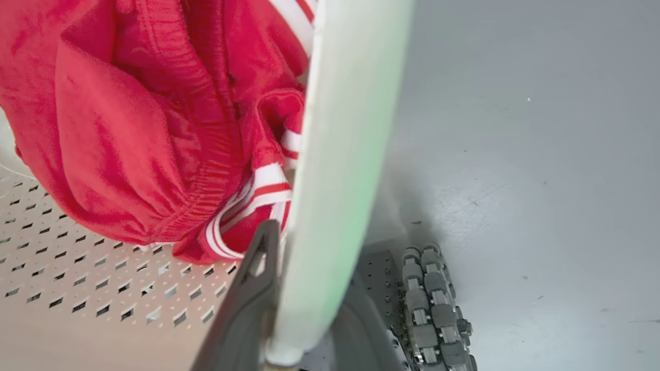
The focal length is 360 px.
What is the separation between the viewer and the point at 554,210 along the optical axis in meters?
0.42

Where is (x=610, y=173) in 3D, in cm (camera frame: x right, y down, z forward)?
(28.4, -1.2, 39.6)

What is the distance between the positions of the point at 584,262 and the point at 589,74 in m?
0.21

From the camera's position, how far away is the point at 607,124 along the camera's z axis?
1.248ft

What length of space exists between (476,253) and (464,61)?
22.2cm

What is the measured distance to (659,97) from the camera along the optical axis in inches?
14.64

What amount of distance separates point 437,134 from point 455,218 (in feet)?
0.34

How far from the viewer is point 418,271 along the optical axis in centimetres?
36.6

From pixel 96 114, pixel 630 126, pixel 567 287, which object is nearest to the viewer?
pixel 96 114

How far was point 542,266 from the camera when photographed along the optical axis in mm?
449

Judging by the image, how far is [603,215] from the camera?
0.41 m

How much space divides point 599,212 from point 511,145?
0.12 m

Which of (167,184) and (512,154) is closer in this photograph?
(167,184)

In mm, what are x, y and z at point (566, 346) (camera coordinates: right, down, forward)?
(311, 213, 492)

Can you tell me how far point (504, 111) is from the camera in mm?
388

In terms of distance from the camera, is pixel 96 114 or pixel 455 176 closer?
pixel 96 114

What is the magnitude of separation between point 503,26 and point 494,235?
22.4cm

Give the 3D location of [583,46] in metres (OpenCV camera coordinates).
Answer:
(0.234, -0.129, 0.365)

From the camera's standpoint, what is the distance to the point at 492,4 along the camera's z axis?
0.36 metres

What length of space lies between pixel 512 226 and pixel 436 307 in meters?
0.17

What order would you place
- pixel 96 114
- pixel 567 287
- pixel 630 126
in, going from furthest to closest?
pixel 567 287, pixel 630 126, pixel 96 114

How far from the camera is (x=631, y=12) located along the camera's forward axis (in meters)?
0.35

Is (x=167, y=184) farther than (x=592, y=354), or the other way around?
(x=592, y=354)
